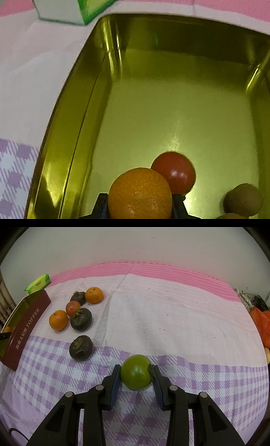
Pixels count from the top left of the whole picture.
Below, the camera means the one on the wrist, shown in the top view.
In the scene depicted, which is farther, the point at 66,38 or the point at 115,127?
the point at 66,38

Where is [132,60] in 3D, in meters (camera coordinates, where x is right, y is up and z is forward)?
(-0.003, 0.051, 0.211)

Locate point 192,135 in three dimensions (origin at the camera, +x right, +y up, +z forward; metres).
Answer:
(0.047, -0.020, 0.163)

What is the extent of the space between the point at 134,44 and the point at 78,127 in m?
0.11

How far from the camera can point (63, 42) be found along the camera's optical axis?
24.3 cm

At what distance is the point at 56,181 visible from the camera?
127 mm

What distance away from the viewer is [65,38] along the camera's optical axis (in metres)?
0.25

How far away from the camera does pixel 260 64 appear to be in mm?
192

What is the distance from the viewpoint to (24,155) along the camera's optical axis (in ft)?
0.53

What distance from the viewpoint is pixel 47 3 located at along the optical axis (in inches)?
9.85

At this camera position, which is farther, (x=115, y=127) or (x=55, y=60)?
(x=55, y=60)

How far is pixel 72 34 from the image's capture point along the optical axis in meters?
0.25

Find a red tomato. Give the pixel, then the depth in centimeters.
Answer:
[174,172], 12.2 centimeters

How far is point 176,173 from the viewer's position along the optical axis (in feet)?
0.40

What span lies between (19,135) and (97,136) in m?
0.08

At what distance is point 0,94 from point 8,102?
24mm

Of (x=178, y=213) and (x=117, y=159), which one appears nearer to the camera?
(x=178, y=213)

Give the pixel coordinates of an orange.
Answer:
[139,208]
